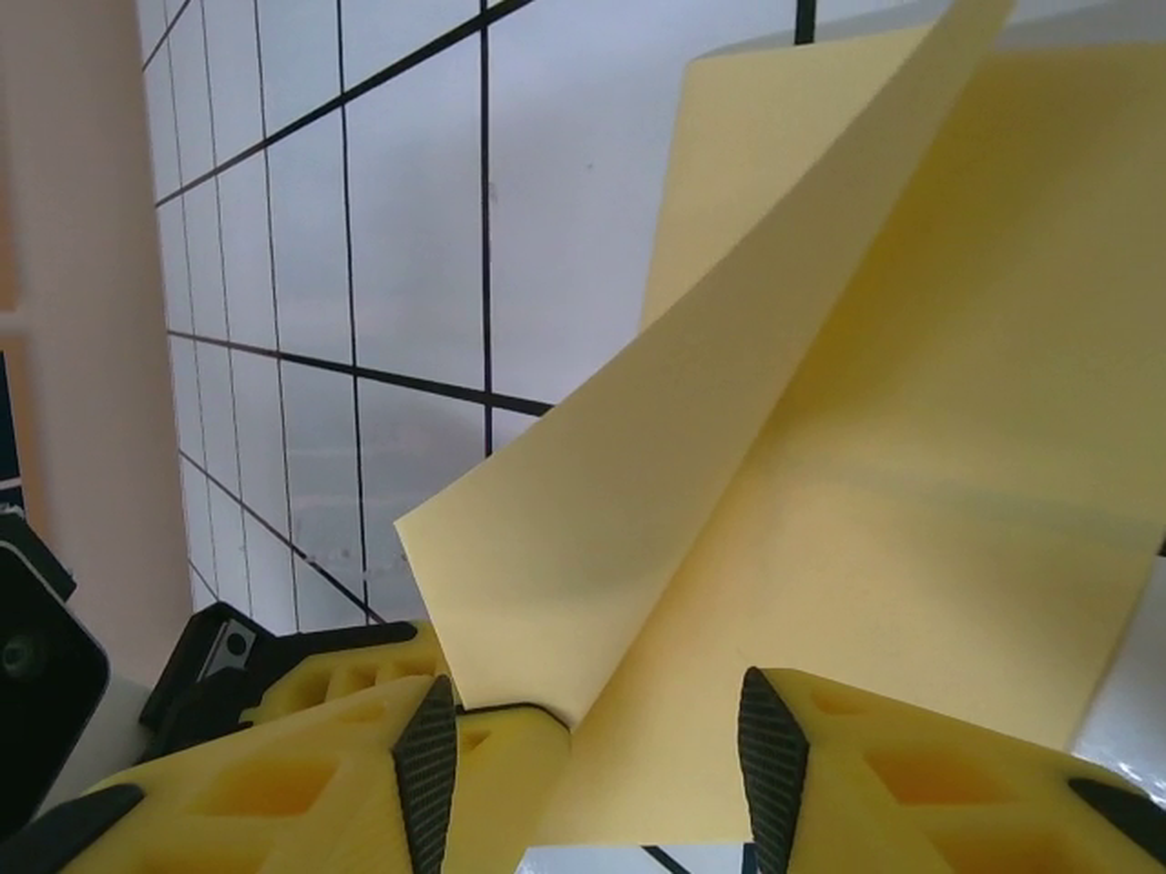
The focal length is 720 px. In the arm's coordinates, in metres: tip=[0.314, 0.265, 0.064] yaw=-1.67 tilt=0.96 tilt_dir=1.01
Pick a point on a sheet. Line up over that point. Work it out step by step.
Sheet: pixel (820, 476)
Where the gripper would land: (833, 621)
Offset right in the image: about -0.002 m
Offset up in the image: about 0.025 m
Image right, in the arm's axes = (cos(yaw), sin(yaw)) = (cos(-1.67), sin(-1.67)) = (-0.099, -0.995)
Image up, in the arm's axes = (-sin(yaw), cos(yaw)) = (0.995, -0.099)
Move = offset right * image right + offset up * image up = -0.002 * (-0.099, -0.995) + 0.025 * (0.995, -0.099) = (0.025, 0.000) m
New position = tip + move = (0.314, 0.265) + (0.025, 0.000) = (0.339, 0.265) m
Distance to move = sqrt(0.025^2 + 0.000^2) = 0.025 m
Lined up before the move (within 0.02 m)? 0.025 >= 0.02, so no
